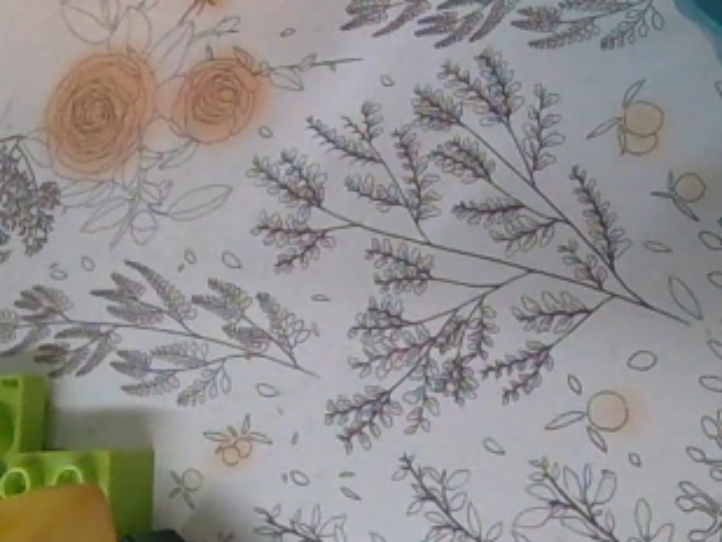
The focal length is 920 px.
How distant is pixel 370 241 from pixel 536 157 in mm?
48

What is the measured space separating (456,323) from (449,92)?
0.060 m

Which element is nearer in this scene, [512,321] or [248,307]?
[512,321]

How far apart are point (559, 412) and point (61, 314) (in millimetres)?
146

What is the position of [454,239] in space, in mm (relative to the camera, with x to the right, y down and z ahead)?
(24, -8, 228)

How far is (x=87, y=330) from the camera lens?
10.49 inches

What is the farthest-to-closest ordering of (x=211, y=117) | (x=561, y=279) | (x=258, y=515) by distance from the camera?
(x=211, y=117) > (x=258, y=515) > (x=561, y=279)

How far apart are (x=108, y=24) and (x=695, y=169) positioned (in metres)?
0.183

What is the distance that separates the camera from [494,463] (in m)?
0.216

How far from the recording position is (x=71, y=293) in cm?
27.1

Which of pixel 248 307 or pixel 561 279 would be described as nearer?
pixel 561 279

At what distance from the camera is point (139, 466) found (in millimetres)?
245

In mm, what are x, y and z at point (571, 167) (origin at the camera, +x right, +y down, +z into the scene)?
(52, -25, 220)

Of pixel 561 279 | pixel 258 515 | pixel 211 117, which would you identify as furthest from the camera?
pixel 211 117

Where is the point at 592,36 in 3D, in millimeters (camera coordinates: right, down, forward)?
(58, -59, 223)

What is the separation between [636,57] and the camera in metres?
0.217

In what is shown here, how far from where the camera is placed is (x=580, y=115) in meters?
0.221

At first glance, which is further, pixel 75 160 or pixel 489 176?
pixel 75 160

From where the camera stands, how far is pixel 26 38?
29.6cm

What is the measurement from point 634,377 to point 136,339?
13.5 centimetres

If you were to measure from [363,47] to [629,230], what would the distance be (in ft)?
0.292

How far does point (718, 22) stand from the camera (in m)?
0.145

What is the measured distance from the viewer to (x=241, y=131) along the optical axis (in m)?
0.258
